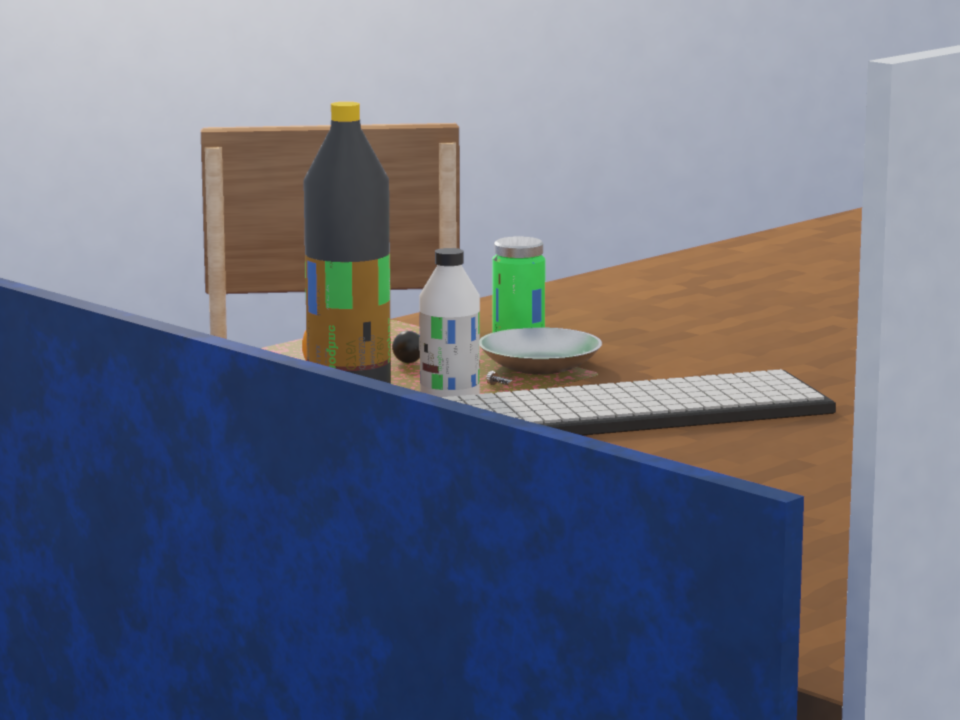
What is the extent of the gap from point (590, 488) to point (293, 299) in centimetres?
379.9

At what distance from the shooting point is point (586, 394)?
8.619ft

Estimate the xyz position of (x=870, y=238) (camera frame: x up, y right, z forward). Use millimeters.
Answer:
(84, 271, 1769)

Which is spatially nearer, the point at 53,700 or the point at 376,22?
the point at 53,700

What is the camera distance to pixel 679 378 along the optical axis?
8.816 ft

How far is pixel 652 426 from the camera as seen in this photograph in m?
2.561

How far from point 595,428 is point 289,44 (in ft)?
10.087

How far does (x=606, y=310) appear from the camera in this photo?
3.051 meters

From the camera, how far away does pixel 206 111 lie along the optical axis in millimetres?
5496

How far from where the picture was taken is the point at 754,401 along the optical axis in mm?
2608

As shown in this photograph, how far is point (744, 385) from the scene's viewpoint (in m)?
2.660

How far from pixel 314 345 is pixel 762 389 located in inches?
18.39

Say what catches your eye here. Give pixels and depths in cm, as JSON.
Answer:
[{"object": "keyboard", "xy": [660, 402], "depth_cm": 260.0}, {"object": "jar", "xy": [518, 284], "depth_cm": 287.5}]

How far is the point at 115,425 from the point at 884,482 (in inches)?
30.03

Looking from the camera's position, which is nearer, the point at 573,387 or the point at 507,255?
the point at 573,387

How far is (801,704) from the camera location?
75.04 inches

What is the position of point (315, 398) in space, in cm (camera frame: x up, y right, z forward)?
(-3.1, -13.3, 206.5)
